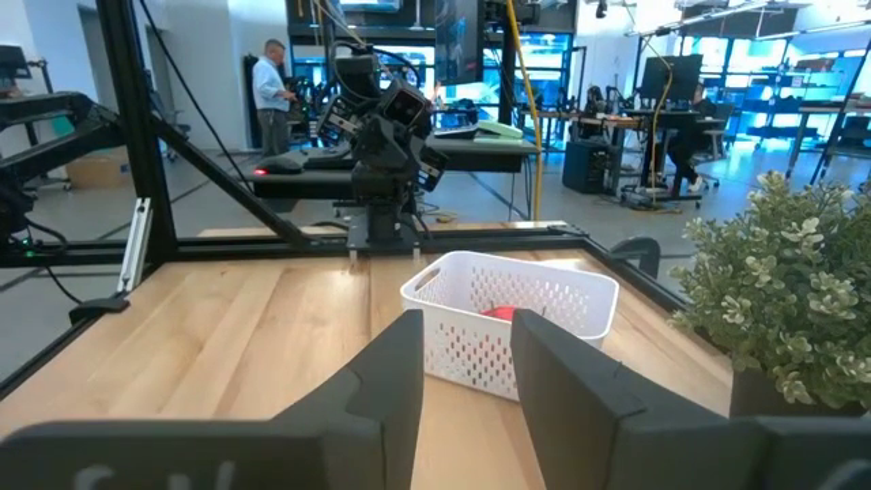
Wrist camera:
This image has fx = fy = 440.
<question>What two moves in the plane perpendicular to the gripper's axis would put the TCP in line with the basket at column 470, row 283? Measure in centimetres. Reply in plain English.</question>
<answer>Move the gripper 3.6 cm right and 17.4 cm down.</answer>
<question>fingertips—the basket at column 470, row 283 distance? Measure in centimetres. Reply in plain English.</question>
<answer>The gap is 43.2 cm.</answer>
